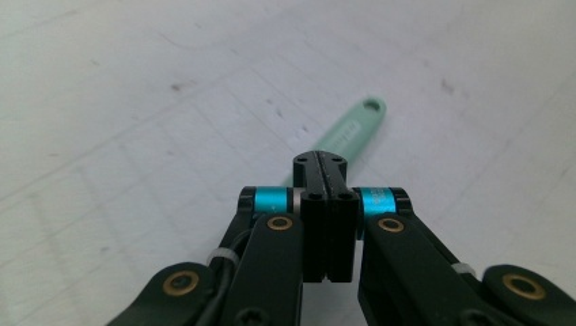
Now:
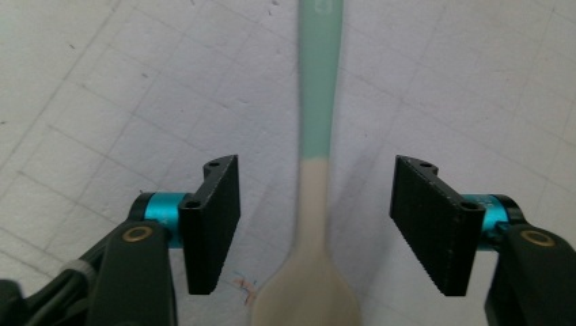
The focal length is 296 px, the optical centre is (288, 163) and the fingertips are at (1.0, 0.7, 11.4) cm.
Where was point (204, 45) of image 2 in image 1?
[229, 144]
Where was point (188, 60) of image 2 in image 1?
[209, 152]
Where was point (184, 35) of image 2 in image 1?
[217, 134]
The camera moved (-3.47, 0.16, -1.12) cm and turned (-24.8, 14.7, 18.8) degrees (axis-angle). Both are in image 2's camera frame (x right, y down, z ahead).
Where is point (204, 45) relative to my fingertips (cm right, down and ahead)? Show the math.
Match in image 1: (229, 144)
Lens distortion: small
Corrected for the turn = (229, 144) rotated by (24.8, -14.7, -18.8) degrees = (103, 36)
Parallax in x = 103 - 204 = -101 px
Pixels from centre = 103 - 288 = -185 px
Depth = (focal length * move right - pixels from centre * move ahead) / parallax = (296 * (-3.47) - (-185) * (-1.12)) / (-101) = (-1027.12 - 207.2) / (-101) = -1234.32 / (-101) = 12.2 cm
Right of the camera = (x - centre x) * depth / focal length = (204 - 288) * 12.2 / 296 = -3.5 cm
Down from the camera = (y - centre y) * depth / focal length = (45 - 163) * 12.2 / 296 = -4.9 cm
From the fingertips = (right, down, depth) - fingertips = (-3.5, -4.9, 12.2) - (1.0, 0.7, 11.4) = (-4.5, -5.6, 0.8) cm
Between the fingers? no
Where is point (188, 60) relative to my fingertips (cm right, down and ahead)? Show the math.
Match in image 1: (209, 152)
Lens distortion: small
Corrected for the turn = (209, 152) rotated by (24.8, -14.7, -18.8) degrees = (83, 53)
Parallax in x = 83 - 188 = -105 px
Pixels from centre = 83 - 288 = -205 px
Depth = (focal length * move right - pixels from centre * move ahead) / parallax = (296 * (-3.47) - (-205) * (-1.12)) / (-105) = (-1027.12 - 229.6) / (-105) = -1256.72 / (-105) = 12.0 cm
Right of the camera = (x - centre x) * depth / focal length = (188 - 288) * 12.0 / 296 = -4.1 cm
Down from the camera = (y - centre y) * depth / focal length = (60 - 163) * 12.0 / 296 = -4.2 cm
From the fingertips = (right, down, depth) - fingertips = (-4.1, -4.2, 12.0) - (1.0, 0.7, 11.4) = (-5.1, -4.9, 0.6) cm
Between the fingers? no
